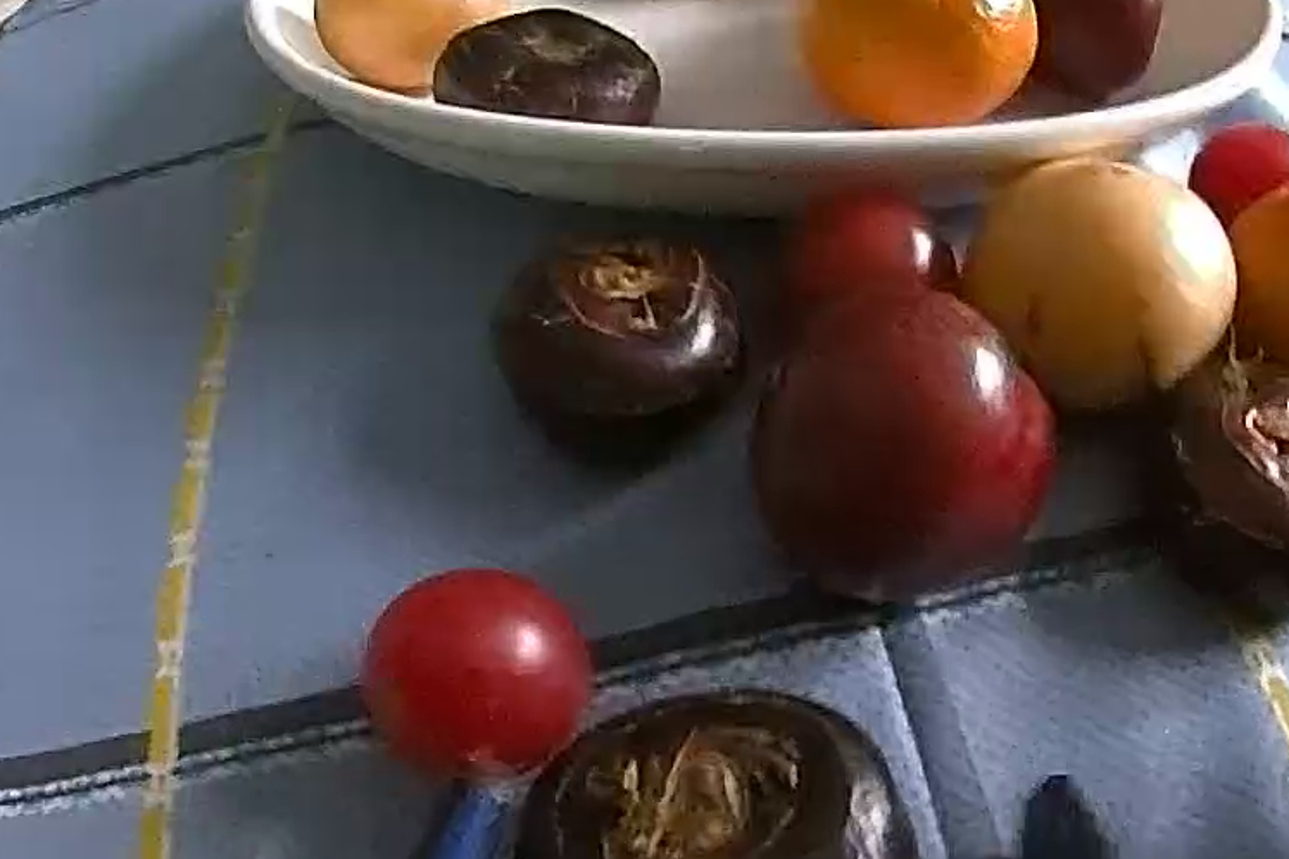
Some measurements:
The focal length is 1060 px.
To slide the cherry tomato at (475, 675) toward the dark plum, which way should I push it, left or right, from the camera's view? Right
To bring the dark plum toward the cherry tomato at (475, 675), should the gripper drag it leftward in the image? Yes
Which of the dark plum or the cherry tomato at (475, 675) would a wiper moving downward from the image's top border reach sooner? The dark plum
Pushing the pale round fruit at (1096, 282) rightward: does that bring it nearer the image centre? No
